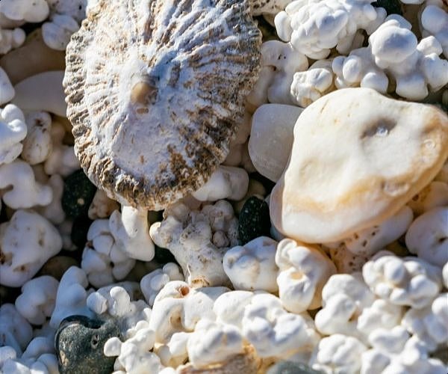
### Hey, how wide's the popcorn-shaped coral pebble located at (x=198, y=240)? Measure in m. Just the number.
0.012

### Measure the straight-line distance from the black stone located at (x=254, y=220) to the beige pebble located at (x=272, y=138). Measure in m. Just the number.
0.014

